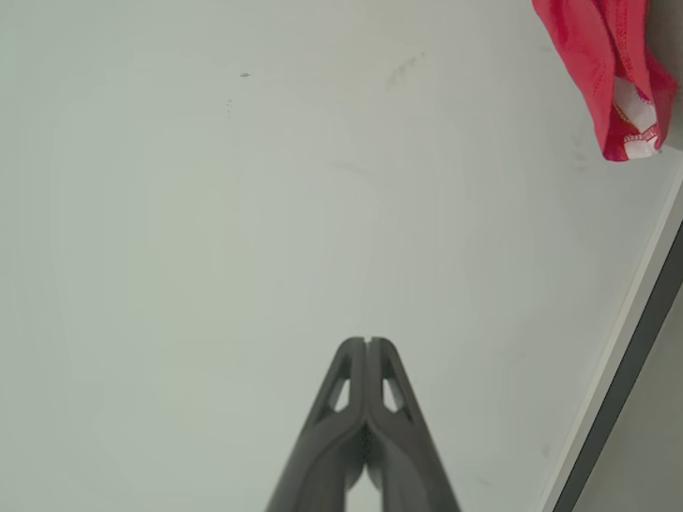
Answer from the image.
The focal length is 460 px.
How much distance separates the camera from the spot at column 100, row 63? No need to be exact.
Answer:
51 cm
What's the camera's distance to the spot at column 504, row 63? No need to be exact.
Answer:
51 cm
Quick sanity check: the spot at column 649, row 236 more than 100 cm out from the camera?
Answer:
No
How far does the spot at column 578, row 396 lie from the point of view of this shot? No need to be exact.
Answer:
68 cm
